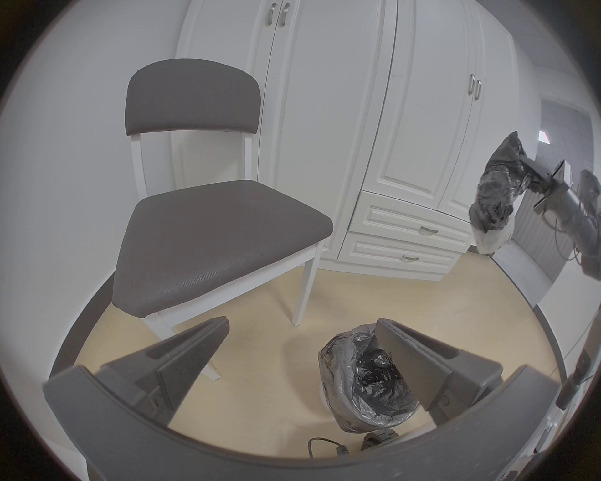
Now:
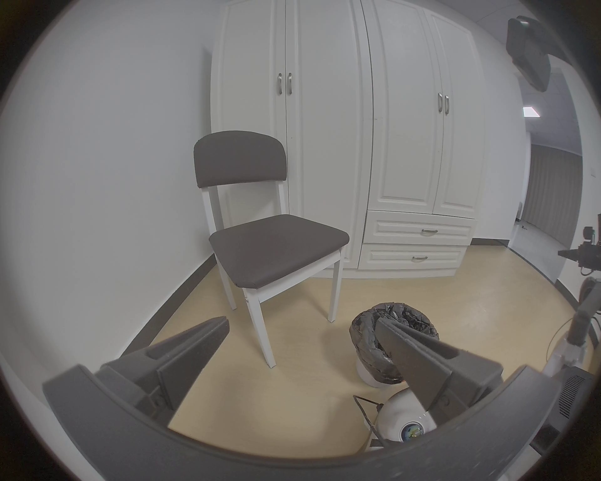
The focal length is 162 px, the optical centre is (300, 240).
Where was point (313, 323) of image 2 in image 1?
[273, 325]
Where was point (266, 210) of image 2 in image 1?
[228, 172]
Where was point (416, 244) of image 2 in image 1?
[410, 241]
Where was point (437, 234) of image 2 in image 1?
[435, 234]
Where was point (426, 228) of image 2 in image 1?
[426, 225]
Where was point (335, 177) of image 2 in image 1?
[326, 139]
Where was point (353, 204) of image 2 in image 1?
[345, 179]
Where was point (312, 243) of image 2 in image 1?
[269, 231]
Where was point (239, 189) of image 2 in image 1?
[196, 143]
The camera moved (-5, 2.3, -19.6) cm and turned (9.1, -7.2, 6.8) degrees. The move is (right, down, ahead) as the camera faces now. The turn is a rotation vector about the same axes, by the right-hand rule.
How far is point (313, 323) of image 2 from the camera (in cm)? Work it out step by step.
Match in image 1: (273, 325)
Lens distortion: too large to triangulate
Estimated depth ≈ 70.1 cm
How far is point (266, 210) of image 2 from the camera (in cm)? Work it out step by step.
Match in image 1: (228, 172)
Lens distortion: too large to triangulate
Estimated depth ≈ 82.7 cm
